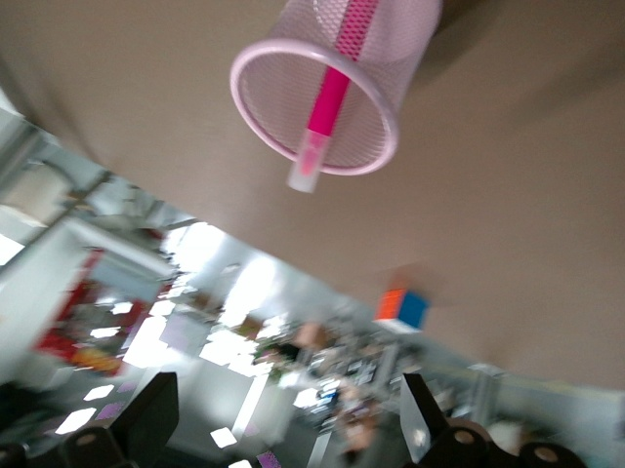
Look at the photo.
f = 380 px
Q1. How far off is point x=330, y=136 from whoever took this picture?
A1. ~21.1 cm

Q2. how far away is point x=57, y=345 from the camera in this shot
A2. ~170.5 cm

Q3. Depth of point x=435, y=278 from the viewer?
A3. ~56.4 cm

